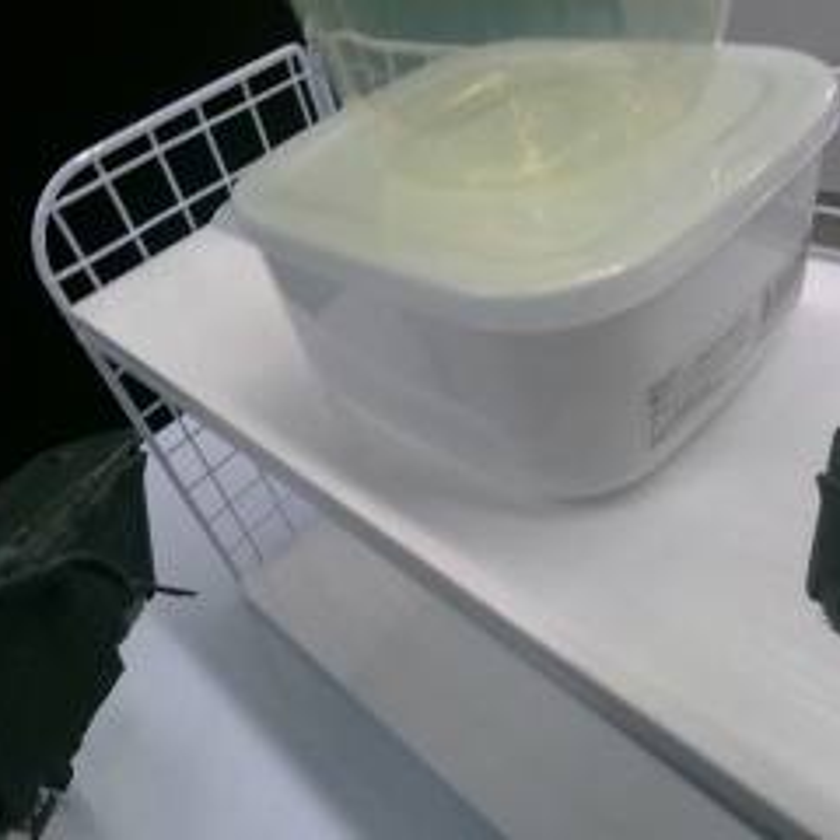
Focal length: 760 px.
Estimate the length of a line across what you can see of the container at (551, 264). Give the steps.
Real span ≈ 13.2 cm
Edge pixels: (262, 261), (804, 277)
Span in the image = √((804 - 262)² + (277 - 261)²) = 542 px
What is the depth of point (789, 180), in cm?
15.3
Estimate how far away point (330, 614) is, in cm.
40.0
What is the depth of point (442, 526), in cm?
17.8
